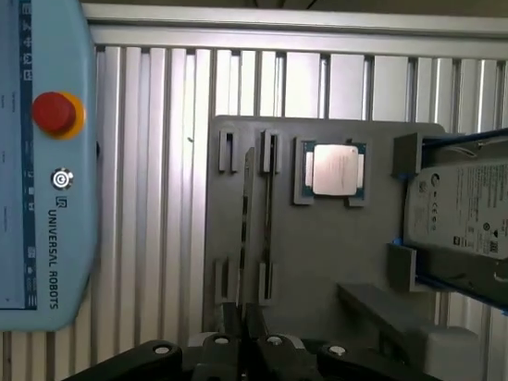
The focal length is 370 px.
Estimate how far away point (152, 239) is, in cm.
32.5
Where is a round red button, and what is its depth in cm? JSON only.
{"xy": [55, 113], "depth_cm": 26.1}
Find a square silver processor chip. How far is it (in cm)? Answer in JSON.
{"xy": [338, 165], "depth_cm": 30.4}
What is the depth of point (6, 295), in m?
0.294
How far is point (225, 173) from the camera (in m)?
0.318
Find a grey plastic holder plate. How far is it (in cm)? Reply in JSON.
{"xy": [329, 240], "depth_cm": 32.0}
